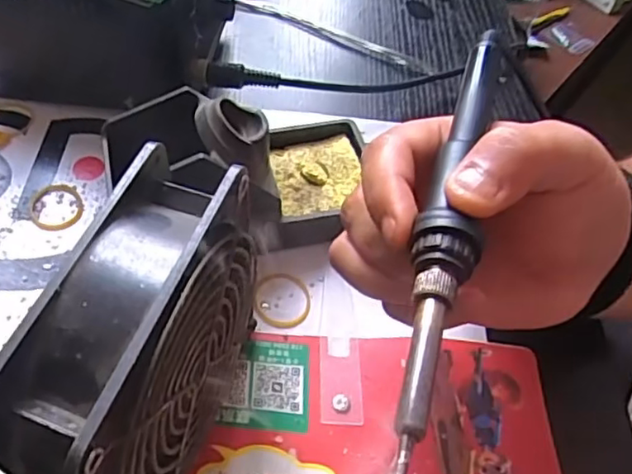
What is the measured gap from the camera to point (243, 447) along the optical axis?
284 mm

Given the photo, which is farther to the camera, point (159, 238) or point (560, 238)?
point (560, 238)

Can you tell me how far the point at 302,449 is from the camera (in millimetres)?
287

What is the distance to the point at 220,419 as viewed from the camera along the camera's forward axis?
28.9cm

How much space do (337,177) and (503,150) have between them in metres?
0.17

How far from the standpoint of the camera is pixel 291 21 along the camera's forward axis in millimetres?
470

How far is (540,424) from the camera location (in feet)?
1.02

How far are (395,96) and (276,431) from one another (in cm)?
24.1

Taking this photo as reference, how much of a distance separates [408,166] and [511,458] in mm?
157

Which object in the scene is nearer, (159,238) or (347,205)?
(159,238)

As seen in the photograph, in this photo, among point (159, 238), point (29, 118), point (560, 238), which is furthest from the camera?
point (29, 118)

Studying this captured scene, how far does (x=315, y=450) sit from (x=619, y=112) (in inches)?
65.14

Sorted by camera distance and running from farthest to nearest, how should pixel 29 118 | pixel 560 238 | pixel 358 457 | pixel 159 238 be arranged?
pixel 29 118 > pixel 358 457 > pixel 560 238 > pixel 159 238

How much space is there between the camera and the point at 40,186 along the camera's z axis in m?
0.35

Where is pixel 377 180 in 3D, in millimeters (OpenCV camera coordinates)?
(21, -20, 220)

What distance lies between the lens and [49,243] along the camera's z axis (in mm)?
333

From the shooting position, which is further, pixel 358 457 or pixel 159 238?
pixel 358 457

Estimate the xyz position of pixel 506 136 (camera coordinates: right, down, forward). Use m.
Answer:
(0.060, -0.033, 0.206)

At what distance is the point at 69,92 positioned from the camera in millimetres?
381

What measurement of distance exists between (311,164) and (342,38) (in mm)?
149

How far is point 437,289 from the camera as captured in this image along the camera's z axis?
0.633 ft

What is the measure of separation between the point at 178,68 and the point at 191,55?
13 mm

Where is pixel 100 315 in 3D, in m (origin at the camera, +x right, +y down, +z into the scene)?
(-0.067, 0.024, 0.187)
